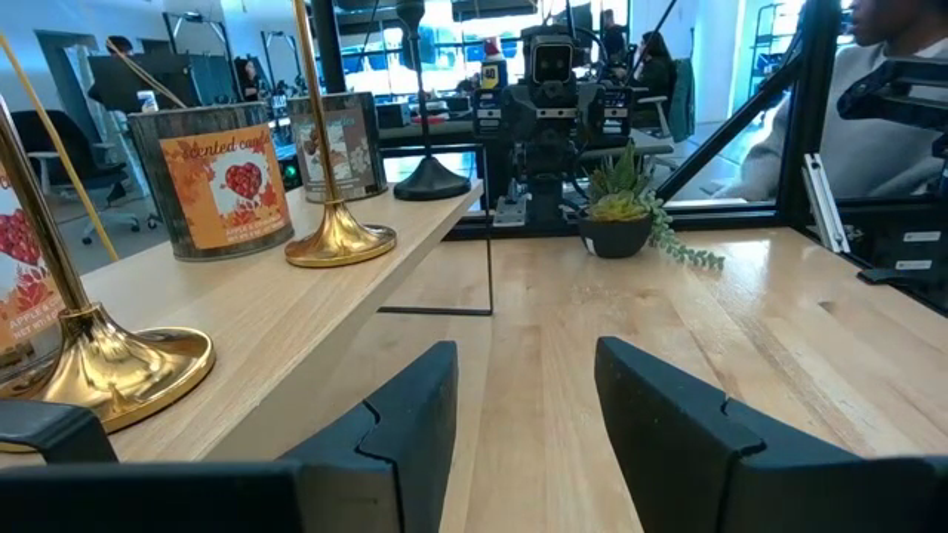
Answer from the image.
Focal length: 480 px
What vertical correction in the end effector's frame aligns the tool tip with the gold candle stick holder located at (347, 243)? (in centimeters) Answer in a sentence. The TCP, moving up or down in the gripper frame to center on the gold candle stick holder located at (347, 243), needs to go 2.3 cm down.
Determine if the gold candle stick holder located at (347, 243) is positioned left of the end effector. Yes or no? yes
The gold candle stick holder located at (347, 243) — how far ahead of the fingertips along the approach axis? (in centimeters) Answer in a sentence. The axial distance from the jaws to the gold candle stick holder located at (347, 243) is 16.6 cm.
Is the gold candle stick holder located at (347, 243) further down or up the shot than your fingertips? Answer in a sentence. The gold candle stick holder located at (347, 243) is further up in the shot.
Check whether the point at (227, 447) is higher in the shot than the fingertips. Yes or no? No.
